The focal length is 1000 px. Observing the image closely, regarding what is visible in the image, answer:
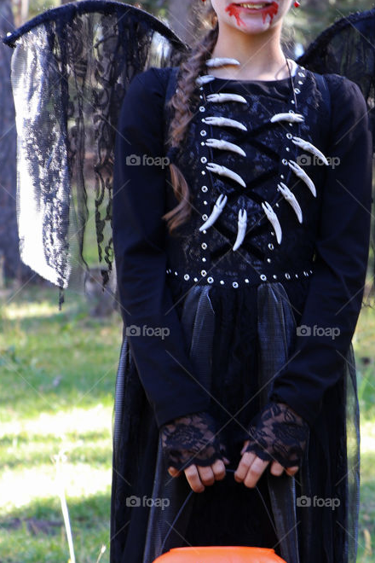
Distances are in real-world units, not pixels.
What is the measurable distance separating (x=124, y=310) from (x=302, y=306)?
42 centimetres

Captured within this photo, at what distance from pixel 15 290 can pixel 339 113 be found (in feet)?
27.4

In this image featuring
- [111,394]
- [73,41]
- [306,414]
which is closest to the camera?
[306,414]

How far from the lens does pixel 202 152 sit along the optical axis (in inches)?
91.5

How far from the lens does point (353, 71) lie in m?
2.77

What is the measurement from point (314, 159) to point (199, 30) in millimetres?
506

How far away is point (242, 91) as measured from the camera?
2.35 m

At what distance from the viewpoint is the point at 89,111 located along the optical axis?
8.97 ft

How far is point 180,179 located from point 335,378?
0.58 meters

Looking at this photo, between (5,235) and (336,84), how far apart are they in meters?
8.81

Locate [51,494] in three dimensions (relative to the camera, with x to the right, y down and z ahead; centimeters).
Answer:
(-70, 110, 524)

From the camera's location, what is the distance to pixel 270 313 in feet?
7.50

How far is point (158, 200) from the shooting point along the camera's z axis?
2.34 m

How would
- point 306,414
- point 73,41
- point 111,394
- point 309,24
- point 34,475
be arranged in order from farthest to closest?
point 309,24 > point 111,394 > point 34,475 > point 73,41 > point 306,414

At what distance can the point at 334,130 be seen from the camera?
2386mm

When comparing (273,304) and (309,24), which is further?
(309,24)

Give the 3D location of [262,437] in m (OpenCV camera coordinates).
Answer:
(0.16, 0.34, 2.15)

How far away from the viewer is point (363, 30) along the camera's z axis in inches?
108

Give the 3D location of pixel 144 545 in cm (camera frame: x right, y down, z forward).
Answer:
(-10, 62, 234)

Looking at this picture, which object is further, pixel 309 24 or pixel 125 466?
pixel 309 24

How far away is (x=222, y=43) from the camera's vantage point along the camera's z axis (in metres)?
2.40

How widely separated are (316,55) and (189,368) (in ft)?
3.52

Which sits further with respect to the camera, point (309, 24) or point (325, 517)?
point (309, 24)
